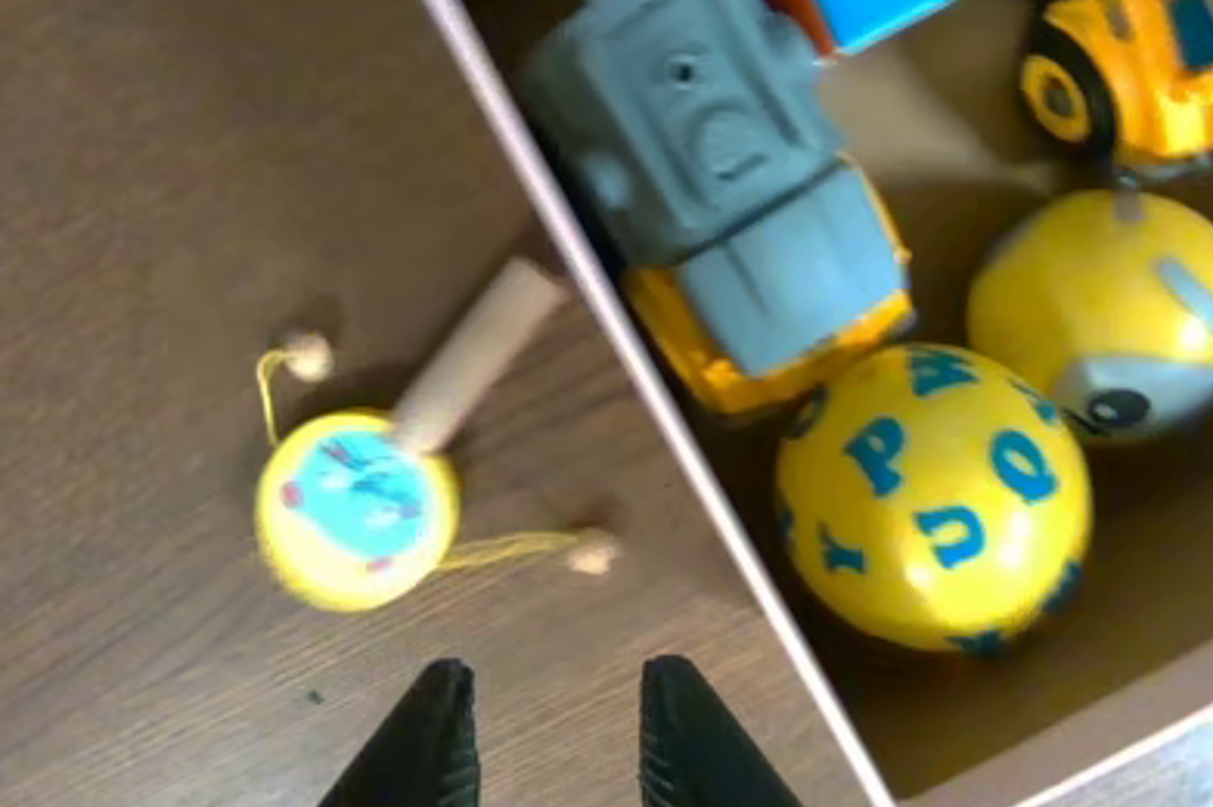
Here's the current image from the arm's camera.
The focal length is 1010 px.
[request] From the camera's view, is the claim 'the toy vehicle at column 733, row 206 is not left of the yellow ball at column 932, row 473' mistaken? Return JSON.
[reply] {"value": "yes"}
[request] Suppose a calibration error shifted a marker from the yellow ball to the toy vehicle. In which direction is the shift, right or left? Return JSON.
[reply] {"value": "left"}
